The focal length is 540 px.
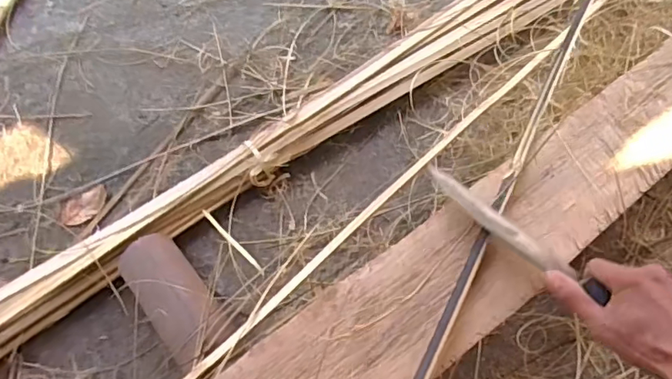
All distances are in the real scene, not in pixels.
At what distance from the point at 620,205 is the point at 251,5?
62.8 cm

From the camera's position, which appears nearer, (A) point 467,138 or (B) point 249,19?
(A) point 467,138

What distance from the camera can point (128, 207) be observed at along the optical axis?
2.347 feet

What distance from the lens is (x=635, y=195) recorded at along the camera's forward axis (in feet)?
1.880

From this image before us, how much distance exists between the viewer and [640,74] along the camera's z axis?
646 millimetres

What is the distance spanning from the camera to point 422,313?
0.516 metres

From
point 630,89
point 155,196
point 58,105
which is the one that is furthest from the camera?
point 58,105

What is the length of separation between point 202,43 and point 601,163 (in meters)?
0.599

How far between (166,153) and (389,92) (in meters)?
0.317

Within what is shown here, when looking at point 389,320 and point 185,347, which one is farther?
point 185,347

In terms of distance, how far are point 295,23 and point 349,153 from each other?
0.254 m

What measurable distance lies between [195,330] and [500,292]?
0.318m

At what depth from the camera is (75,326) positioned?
66.0 cm

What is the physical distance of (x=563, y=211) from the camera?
1.845 ft

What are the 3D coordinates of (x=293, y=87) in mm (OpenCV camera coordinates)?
(-60, -148, 781)

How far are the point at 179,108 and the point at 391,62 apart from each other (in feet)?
1.021

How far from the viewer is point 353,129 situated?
29.14 inches

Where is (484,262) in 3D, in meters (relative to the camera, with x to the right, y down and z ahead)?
(0.149, 0.072, 0.527)

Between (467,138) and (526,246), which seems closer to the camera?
(526,246)

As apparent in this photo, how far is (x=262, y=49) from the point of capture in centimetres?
82.2

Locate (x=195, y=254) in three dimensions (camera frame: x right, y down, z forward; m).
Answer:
(-0.173, 0.080, 0.676)

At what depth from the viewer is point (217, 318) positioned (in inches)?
22.89

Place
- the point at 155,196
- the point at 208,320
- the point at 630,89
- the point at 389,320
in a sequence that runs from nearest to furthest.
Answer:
the point at 389,320 < the point at 208,320 < the point at 630,89 < the point at 155,196
